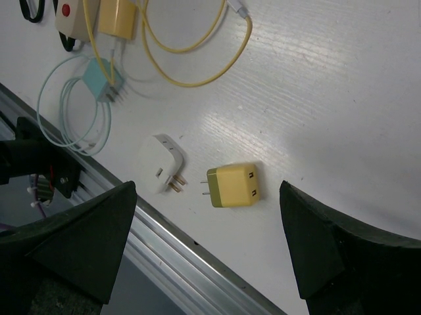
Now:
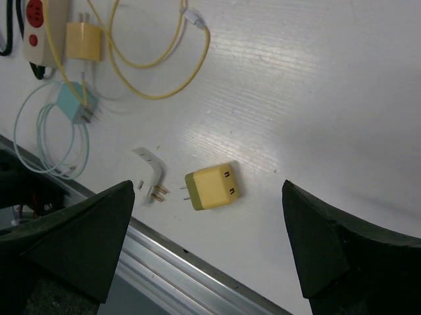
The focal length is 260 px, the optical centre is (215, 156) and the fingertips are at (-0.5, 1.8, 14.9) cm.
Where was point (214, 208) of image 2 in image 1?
[233, 207]
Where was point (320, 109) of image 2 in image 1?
[362, 120]
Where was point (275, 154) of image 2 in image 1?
[304, 161]
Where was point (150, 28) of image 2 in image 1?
[188, 11]
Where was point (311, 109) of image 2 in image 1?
[351, 119]
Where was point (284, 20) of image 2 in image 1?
[337, 19]
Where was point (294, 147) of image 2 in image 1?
[326, 156]
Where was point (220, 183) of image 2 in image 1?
[244, 183]
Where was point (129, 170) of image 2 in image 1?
[149, 155]
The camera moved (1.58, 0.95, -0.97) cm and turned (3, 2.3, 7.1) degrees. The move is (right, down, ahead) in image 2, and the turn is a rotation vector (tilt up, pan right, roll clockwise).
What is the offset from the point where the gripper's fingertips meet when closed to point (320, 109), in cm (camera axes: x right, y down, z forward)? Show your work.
Match in image 1: (362, 120)
Lens distortion: small
Without the rotation = (362, 120) rotated by (-3, -2.3, -7.1) degrees = (343, 118)
Parallax in x = 343 - 320 = 23 px
Pixels from centre = 343 - 215 = 128 px
Depth = (focal length × move right - pixels from centre × move ahead) / parallax = (260 × 1.58 - 128 × (-0.97)) / 23 = (410.8 - (-124.16)) / 23 = 534.96 / 23 = 23.3 cm
Right of the camera = (x - centre x) × depth / focal length = (320 - 215) × 23.3 / 260 = 9.4 cm
Down from the camera = (y - centre y) × depth / focal length = (109 - 156) × 23.3 / 260 = -4.2 cm
From the fingertips = (right, down, depth) - fingertips = (9.4, -4.2, 23.3) - (-0.5, 1.8, 14.9) = (9.9, -6.0, 8.4) cm
Would closing now pinch that exact spot? no
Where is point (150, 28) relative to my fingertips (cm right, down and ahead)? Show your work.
Match in image 1: (188, 11)
Lens distortion: small
Without the rotation = (188, 11) rotated by (-3, -2.3, -7.1) degrees = (162, 32)
Parallax in x = 162 - 150 = 12 px
Pixels from centre = 162 - 215 = -53 px
Depth = (focal length × move right - pixels from centre × move ahead) / parallax = (260 × 1.58 - (-53) × (-0.97)) / 12 = (410.8 - 51.41) / 12 = 359.39 / 12 = 29.9 cm
Right of the camera ≈ -7.6 cm
Down from the camera ≈ -14.9 cm
From the fingertips = (right, down, depth) - fingertips = (-7.6, -14.9, 29.9) - (-0.5, 1.8, 14.9) = (-7.1, -16.7, 15.0) cm
Would closing now pinch that exact spot? no
